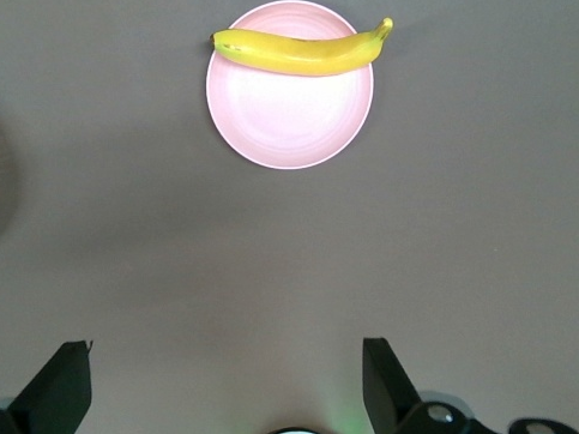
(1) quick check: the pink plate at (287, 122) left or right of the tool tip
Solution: right
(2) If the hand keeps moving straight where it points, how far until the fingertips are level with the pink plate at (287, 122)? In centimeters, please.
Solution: 42
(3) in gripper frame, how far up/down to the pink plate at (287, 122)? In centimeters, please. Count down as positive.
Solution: -8
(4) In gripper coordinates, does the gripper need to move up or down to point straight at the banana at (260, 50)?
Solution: up
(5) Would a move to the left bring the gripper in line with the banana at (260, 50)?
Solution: no
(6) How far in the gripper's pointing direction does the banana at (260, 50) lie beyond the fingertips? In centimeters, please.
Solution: 37
